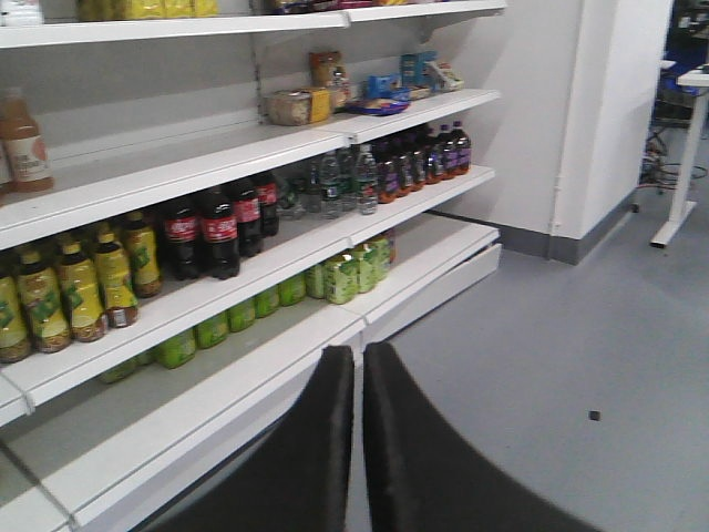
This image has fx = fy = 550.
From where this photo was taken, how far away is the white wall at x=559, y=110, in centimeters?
213.6
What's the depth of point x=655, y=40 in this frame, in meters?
2.414
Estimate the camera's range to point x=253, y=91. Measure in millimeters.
1635
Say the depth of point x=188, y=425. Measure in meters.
1.263
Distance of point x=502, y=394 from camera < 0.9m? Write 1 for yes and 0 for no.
0
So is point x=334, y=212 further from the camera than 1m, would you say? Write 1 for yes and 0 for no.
1
